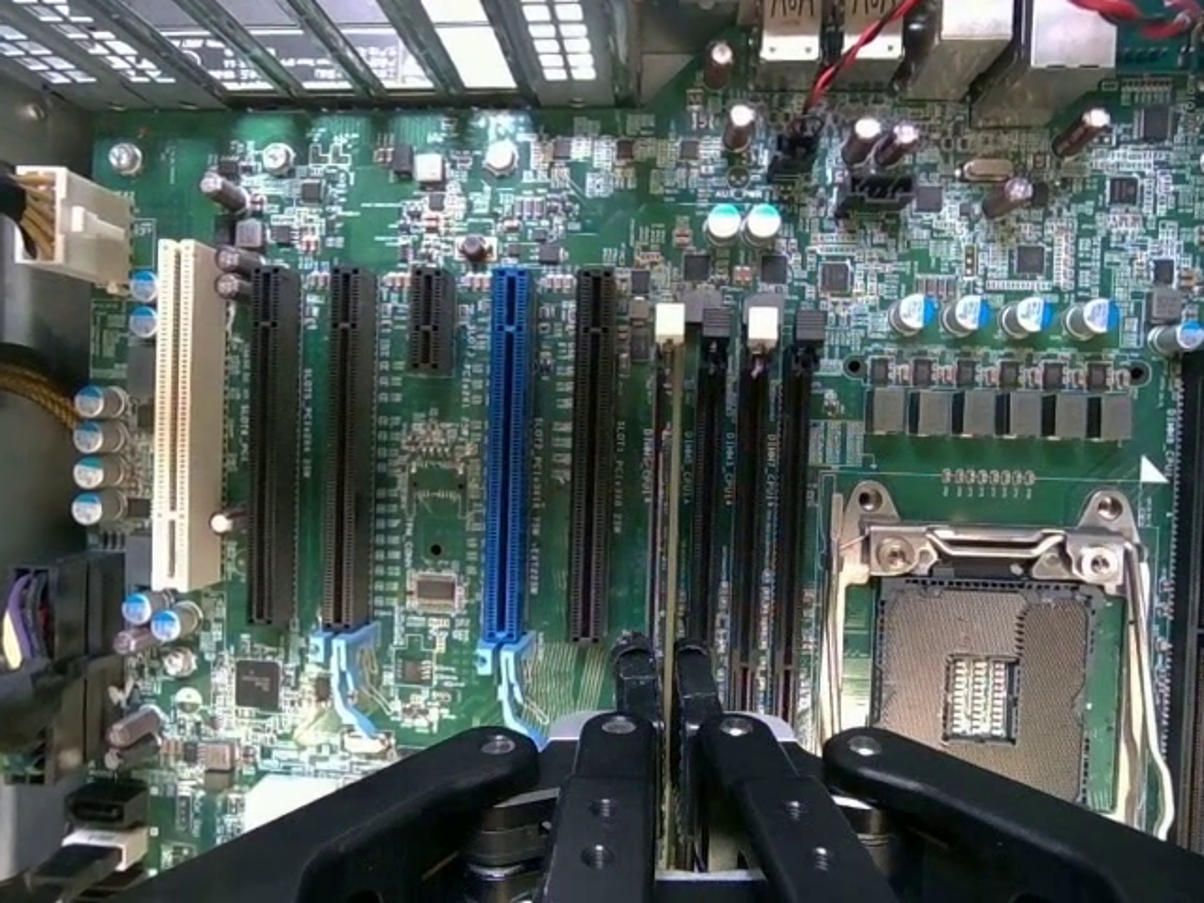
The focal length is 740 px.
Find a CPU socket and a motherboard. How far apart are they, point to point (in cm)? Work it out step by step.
CPU socket: at (979, 659), depth ≈ 17.7 cm
Motherboard: at (435, 490), depth ≈ 18.9 cm
Offset across the image ≈ 13.9 cm
Depth offset = 18.9 - 17.7 = 1.2 cm
Distance = √(offset across the image² + depth offset²) = √(13.9² + 1.2²) = 14.0 cm
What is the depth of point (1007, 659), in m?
0.176
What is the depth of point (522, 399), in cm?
17.8
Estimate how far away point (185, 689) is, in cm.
19.5
